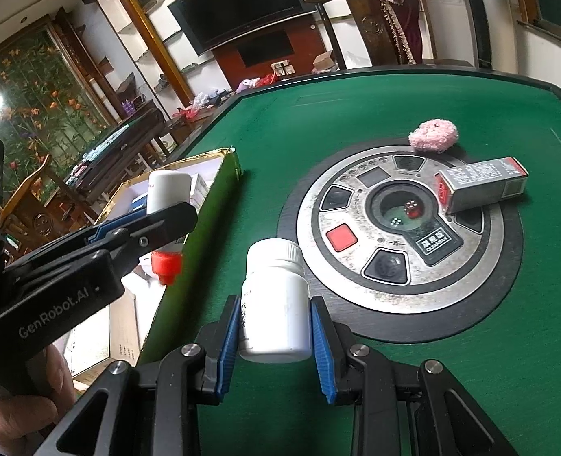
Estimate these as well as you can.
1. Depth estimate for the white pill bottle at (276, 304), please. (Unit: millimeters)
Approximately 104 mm.
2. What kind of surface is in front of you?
A green felt game table
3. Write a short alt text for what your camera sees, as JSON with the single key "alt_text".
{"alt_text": "A black and blue gripper holding a white bottle above a green table with a round console in the middle"}
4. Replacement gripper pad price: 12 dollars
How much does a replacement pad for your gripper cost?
A replacement gripper pad costs 12 dollars.
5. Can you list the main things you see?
White bottle, fuzzy pink object, small carton, round console with dice, open box of items
